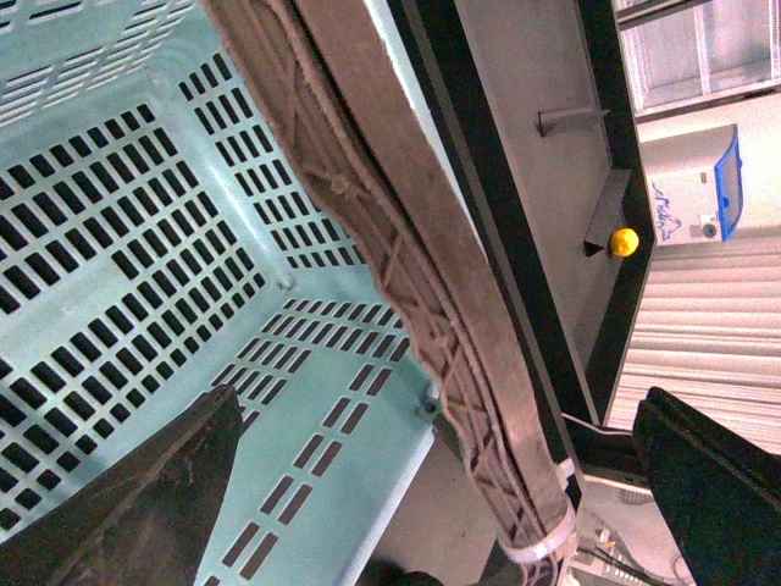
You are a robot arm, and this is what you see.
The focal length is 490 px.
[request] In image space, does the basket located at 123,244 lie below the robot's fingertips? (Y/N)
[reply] N
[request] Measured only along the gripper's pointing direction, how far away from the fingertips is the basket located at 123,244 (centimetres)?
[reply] about 24 centimetres
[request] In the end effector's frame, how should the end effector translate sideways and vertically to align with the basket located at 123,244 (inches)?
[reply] 8 inches to the left, then 3 inches down
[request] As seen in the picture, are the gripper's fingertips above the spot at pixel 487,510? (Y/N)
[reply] Y
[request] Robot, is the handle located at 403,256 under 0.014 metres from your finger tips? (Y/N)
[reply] N
